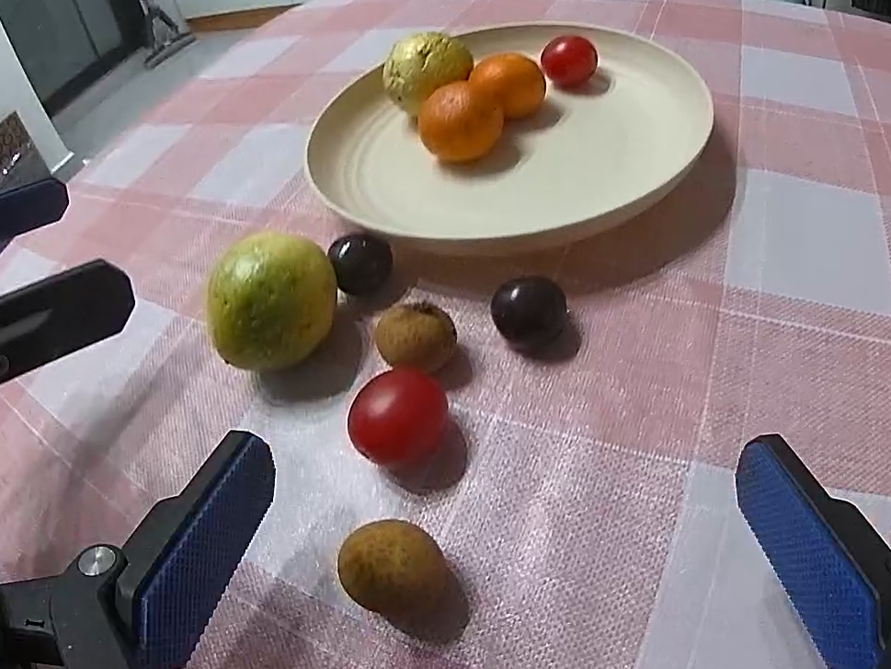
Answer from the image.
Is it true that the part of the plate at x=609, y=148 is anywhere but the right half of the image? No
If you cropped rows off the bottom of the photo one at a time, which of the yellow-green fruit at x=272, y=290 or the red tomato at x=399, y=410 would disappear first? The red tomato
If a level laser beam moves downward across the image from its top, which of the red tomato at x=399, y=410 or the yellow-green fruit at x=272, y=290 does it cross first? The yellow-green fruit
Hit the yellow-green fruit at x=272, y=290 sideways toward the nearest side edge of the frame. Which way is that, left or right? Left
